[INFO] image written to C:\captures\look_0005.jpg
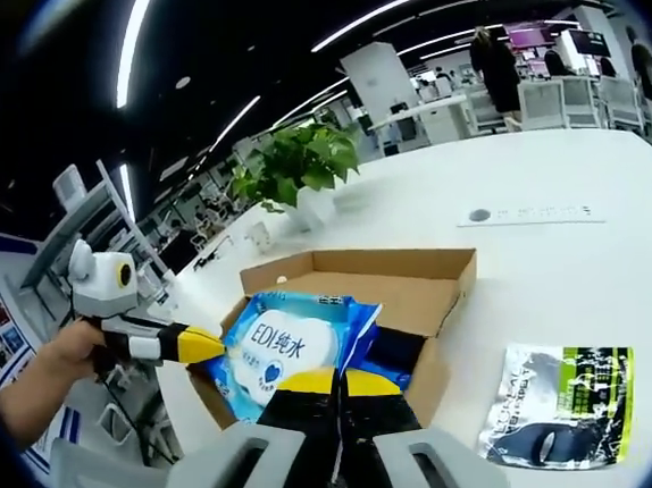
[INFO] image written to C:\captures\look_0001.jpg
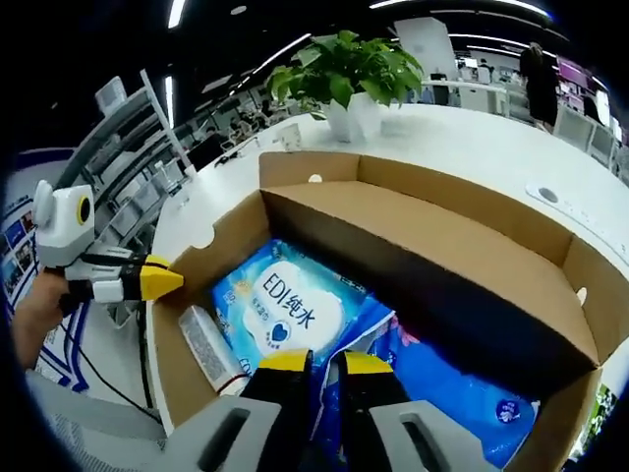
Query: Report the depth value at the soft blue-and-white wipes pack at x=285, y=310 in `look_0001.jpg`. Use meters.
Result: 0.159 m
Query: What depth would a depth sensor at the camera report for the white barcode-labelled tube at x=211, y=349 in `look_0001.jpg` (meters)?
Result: 0.133 m
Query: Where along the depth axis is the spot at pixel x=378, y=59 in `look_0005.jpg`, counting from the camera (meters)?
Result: 4.207 m
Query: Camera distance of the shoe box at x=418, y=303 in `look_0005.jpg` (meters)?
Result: 0.222 m
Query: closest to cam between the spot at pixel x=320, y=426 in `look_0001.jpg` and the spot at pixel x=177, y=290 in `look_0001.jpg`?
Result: the spot at pixel x=320, y=426 in `look_0001.jpg`
